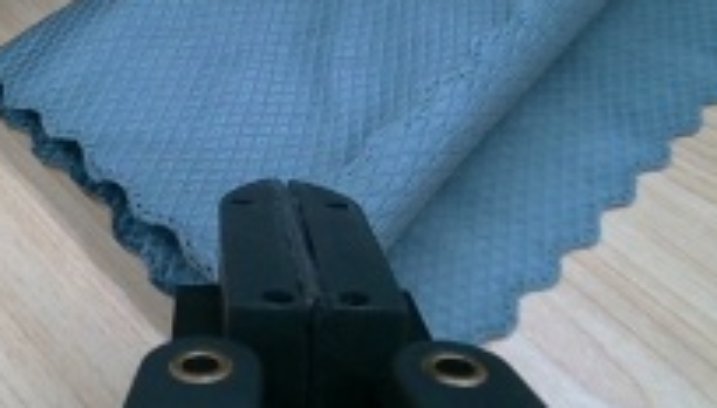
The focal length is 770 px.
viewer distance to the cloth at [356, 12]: 179 millimeters.
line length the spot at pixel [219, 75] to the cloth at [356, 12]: 37 millimeters.
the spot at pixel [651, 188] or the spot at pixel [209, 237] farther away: The spot at pixel [651, 188].
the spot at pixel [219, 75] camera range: 162 millimeters.
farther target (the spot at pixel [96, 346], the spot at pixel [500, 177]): The spot at pixel [500, 177].
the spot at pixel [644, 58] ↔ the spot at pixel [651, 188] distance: 40 millimeters.
